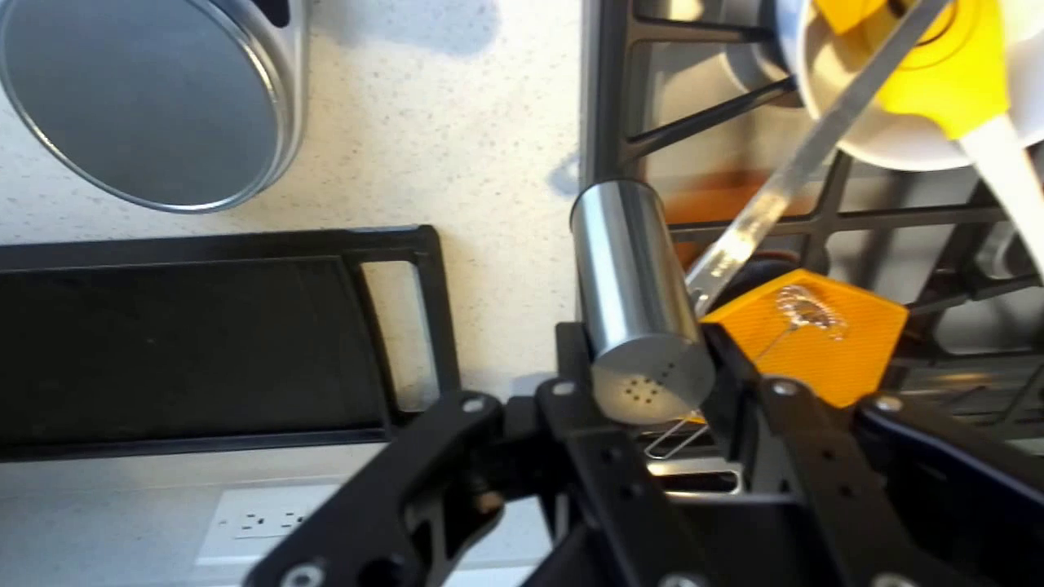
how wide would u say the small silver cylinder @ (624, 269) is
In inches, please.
1.1 inches
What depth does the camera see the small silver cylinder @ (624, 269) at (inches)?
6.4 inches
